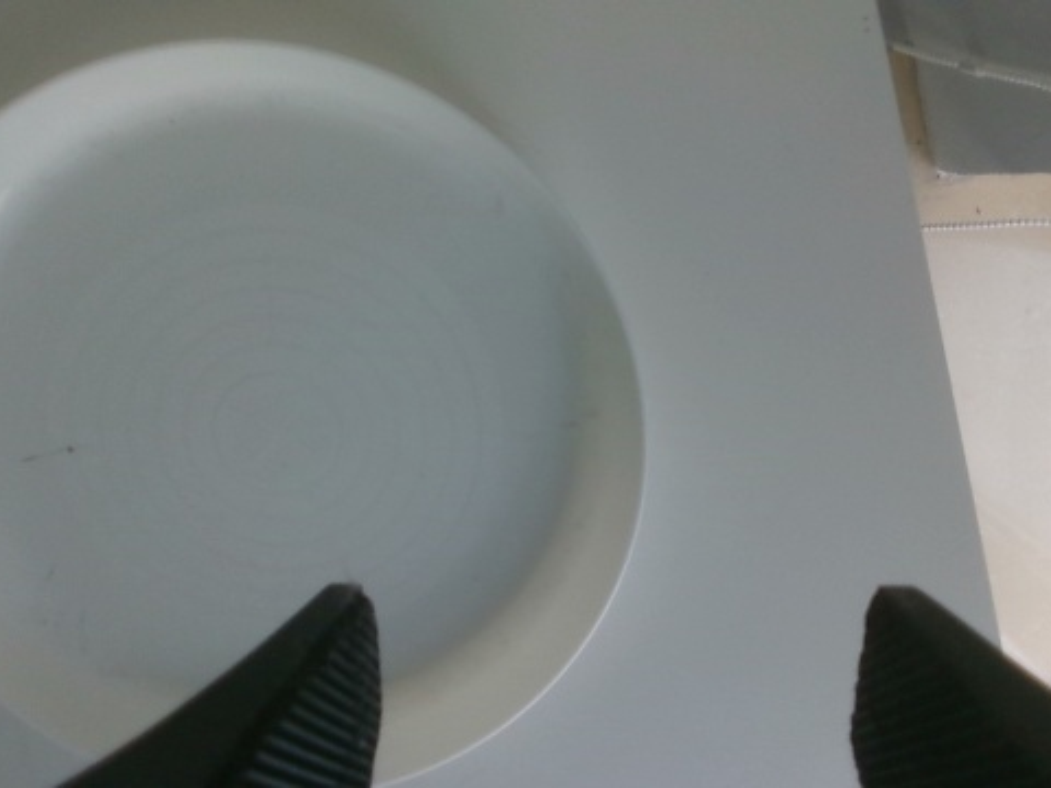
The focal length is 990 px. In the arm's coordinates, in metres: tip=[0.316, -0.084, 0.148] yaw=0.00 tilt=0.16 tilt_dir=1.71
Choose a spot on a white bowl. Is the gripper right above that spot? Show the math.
White bowl: at (244, 373)
Going straight down, the gripper lands at: (609, 408)
Offset right in the image ≈ -0.092 m
Offset up in the image ≈ 0.009 m
Image right, in the arm's axes = (cos(yaw), sin(yaw)) = (cos(0.00), sin(0.00)) = (1.000, 0.000)
Image up, in the arm's axes = (-sin(yaw), cos(yaw)) = (0.000, 1.000)
Move = offset right × image right + offset up × image up = -0.092 × (1.000, 0.000) + 0.009 × (0.000, 1.000) = (-0.092, 0.009) m
Goal = tip + move = (0.316, -0.084) + (-0.092, 0.009) = (0.224, -0.075) m
Length of the move = √((-0.092)² + 0.009²) = 0.092 m
Lined up (within 0.02 m)? 0.092 ≥ 0.02, so no
